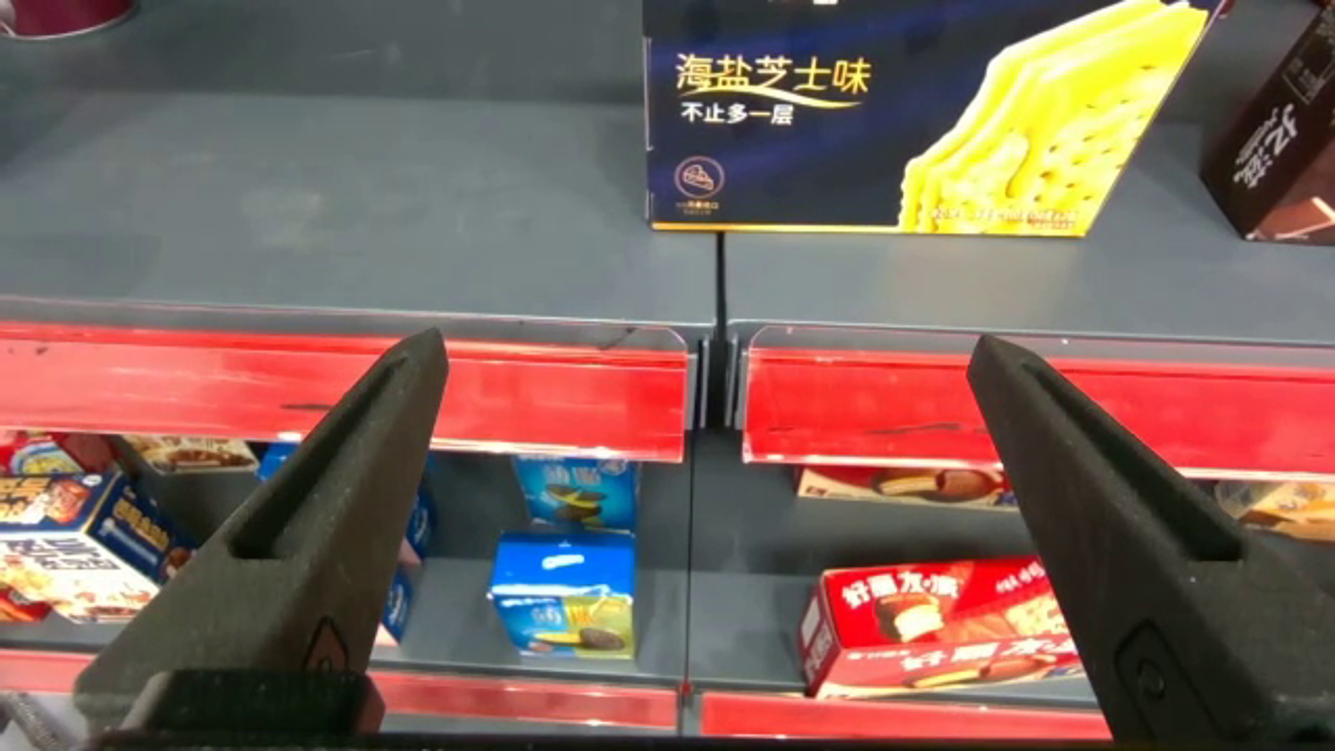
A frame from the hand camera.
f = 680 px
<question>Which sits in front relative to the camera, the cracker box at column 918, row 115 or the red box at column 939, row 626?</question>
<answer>The cracker box</answer>
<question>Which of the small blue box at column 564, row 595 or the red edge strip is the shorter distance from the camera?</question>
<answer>The red edge strip</answer>
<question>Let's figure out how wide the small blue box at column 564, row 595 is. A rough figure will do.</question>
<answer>97 millimeters</answer>
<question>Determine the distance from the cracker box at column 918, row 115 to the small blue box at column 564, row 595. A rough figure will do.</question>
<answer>365 millimeters</answer>
